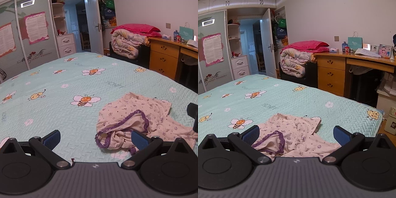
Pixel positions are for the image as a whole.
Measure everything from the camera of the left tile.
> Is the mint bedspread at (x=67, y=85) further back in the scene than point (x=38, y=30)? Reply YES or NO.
NO
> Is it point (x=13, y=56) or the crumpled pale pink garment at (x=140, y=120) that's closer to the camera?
the crumpled pale pink garment at (x=140, y=120)
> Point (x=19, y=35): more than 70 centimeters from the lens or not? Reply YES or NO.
YES
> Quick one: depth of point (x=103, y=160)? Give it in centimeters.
about 30 centimeters
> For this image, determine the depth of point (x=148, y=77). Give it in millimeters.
about 727 millimeters
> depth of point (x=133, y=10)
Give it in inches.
about 65 inches
